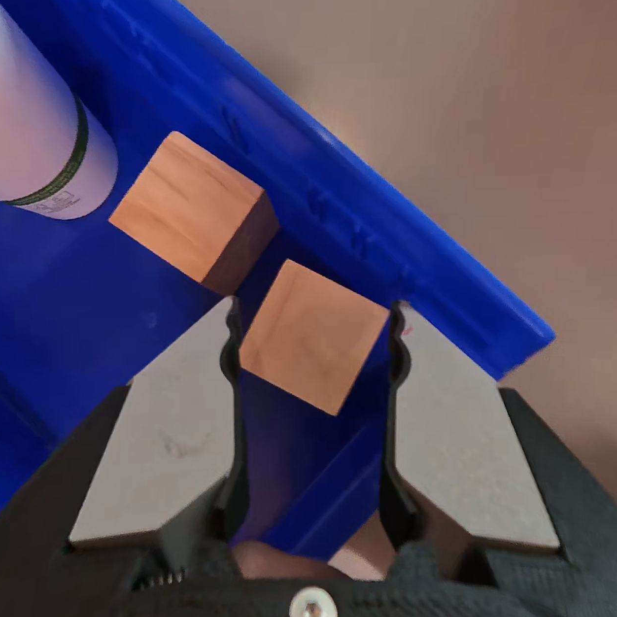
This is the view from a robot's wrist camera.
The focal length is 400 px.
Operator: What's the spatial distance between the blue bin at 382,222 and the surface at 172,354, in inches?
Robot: approx. 3.1 inches
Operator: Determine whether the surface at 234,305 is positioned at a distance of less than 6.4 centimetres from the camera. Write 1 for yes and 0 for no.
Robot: 0
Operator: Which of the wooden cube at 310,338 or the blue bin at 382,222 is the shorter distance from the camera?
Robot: the blue bin
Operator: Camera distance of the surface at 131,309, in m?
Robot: approx. 0.230 metres
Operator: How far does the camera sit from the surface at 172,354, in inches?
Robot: approx. 4.0 inches
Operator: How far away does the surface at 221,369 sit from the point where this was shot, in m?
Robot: approx. 0.097 metres
